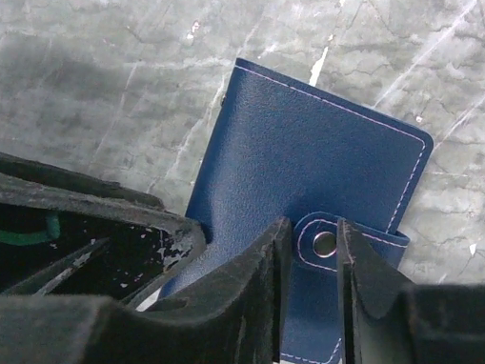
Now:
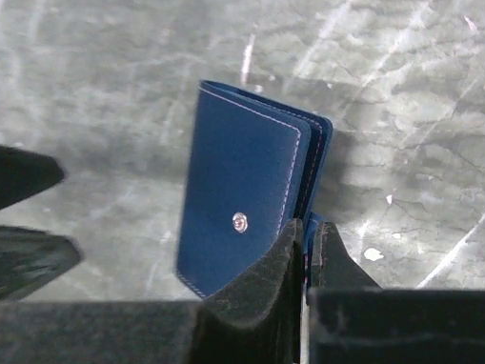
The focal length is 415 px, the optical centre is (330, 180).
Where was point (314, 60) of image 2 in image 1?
[404, 88]
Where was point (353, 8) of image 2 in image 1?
[456, 35]
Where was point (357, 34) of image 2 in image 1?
[458, 65]
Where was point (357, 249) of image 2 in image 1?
hidden
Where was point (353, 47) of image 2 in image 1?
[451, 78]
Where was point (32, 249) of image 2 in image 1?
moved
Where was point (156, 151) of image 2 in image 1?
[159, 187]
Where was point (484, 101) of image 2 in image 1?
out of view
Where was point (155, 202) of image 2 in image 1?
hidden
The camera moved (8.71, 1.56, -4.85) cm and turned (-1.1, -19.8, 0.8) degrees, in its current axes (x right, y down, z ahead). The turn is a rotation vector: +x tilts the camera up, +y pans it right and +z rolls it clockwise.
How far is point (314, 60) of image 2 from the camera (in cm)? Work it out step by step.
Same point in image 1: (404, 88)
Lens distortion: small
Corrected for the turn = (404, 88) rotated by (1.1, 19.8, -0.8) degrees = (568, 64)
Shift in x = 568 - 314 = 254 px
Pixels from centre = 568 - 330 = 238 px
Depth = (focal length × move right - pixels from centre × move ahead) / shift = (415 × 8.71 - 238 × (-4.85)) / 254 = (3614.65 - (-1154.3)) / 254 = 4768.95 / 254 = 18.8 cm
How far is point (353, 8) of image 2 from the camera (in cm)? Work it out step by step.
Same point in image 1: (456, 35)
Lens distortion: small
Corrected for the turn = (456, 35) rotated by (1.1, 19.8, -0.8) degrees = (638, -6)
Shift in x = 638 - 353 = 285 px
Pixels from centre = 638 - 330 = 308 px
Depth = (focal length × move right - pixels from centre × move ahead) / shift = (415 × 8.71 - 308 × (-4.85)) / 285 = (3614.65 - (-1493.8)) / 285 = 5108.45 / 285 = 17.9 cm
